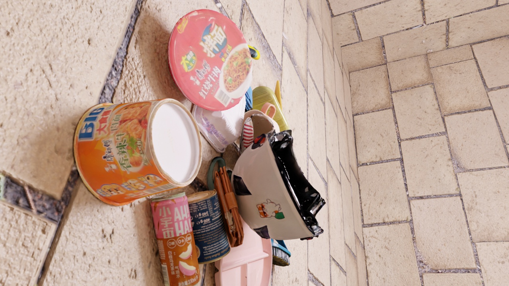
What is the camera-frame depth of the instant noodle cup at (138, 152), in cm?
50.9
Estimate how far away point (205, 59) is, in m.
0.677
